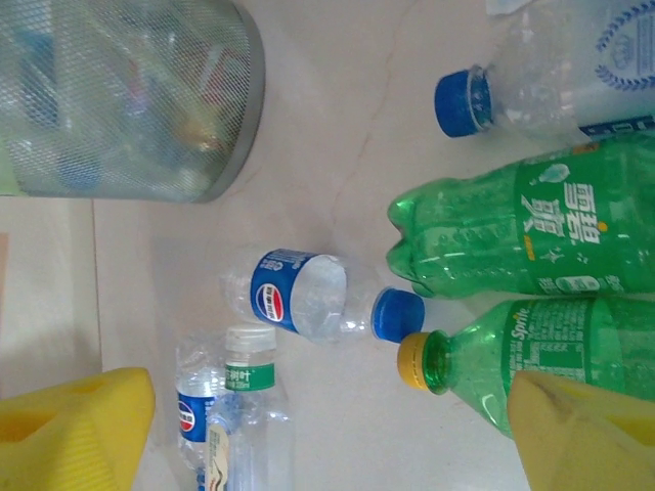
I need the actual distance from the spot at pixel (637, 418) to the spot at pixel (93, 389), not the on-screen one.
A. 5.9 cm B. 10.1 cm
B.
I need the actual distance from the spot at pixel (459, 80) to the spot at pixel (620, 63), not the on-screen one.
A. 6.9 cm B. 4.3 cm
A.
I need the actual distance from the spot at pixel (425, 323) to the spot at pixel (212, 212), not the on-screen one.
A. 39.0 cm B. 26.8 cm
B.
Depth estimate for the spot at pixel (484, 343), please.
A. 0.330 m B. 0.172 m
B.
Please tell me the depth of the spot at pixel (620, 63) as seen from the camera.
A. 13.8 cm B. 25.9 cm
A.
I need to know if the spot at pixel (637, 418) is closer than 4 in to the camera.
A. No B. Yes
B.
